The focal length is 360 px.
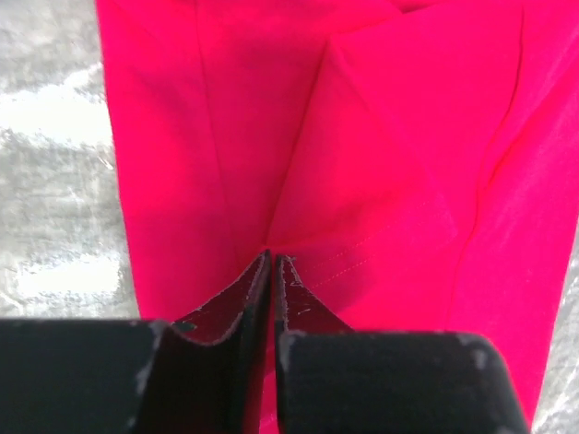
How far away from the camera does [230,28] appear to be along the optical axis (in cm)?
13.8

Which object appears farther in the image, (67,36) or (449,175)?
(449,175)

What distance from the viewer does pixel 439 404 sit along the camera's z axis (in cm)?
3.0

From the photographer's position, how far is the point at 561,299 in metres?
0.248

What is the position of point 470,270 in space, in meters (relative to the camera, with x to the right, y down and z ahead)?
(0.104, 0.031, 0.206)

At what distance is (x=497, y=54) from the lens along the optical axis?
0.164m

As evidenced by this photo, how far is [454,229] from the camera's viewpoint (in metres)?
0.188

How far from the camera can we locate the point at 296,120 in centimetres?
15.6

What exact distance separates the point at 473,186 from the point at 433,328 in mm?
83

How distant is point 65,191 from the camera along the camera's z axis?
140 millimetres

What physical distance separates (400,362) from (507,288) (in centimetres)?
22.7

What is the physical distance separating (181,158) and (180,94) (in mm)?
25

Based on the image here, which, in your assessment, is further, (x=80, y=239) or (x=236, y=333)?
(x=80, y=239)

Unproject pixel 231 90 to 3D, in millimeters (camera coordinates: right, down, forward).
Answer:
(-24, -52, 147)

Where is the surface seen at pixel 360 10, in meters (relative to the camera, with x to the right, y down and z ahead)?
(0.029, -0.085, 0.148)

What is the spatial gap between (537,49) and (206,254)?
6.95 inches

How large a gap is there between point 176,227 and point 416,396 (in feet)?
0.451

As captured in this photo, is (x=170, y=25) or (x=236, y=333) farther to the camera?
(x=170, y=25)

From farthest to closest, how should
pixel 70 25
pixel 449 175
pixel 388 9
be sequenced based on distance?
pixel 449 175, pixel 388 9, pixel 70 25

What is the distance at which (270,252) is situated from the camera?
151mm

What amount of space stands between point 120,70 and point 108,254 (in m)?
0.074

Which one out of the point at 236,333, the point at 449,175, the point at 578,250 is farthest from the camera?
the point at 578,250

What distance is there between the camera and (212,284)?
16.5cm
